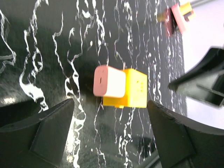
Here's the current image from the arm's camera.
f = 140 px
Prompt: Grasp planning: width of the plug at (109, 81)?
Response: roughly 48 mm

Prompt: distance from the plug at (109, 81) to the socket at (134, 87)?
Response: roughly 53 mm

